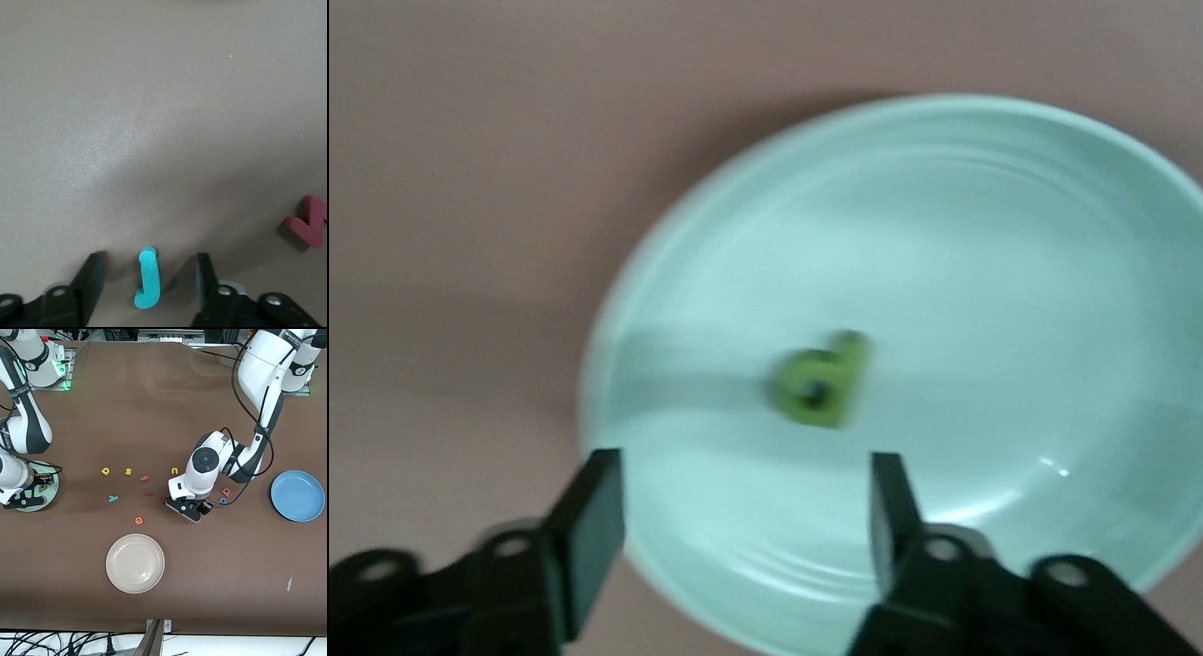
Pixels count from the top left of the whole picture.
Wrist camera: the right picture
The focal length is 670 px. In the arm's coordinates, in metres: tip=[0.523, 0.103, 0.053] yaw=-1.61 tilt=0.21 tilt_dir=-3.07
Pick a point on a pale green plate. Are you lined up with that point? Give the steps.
Pale green plate: at (1068, 257)
Spot straight below the gripper: (754, 379)
Error right in the image ≈ 0.096 m
Error up in the image ≈ 0.039 m
Image right, in the arm's axes = (cos(yaw), sin(yaw)) = (cos(-1.61), sin(-1.61)) = (-0.039, -0.999)
Image up, in the arm's axes = (-sin(yaw), cos(yaw)) = (0.999, -0.039)
Move = error right · image right + error up · image up = 0.096 · (-0.039, -0.999) + 0.039 · (0.999, -0.039) = (0.035, -0.097) m
Goal = tip + move = (0.523, 0.103) + (0.035, -0.097) = (0.558, 0.006) m
Length of the move = √(0.035² + (-0.097)²) = 0.103 m
Lined up (within 0.02 m)? 0.103 ≥ 0.02, so no
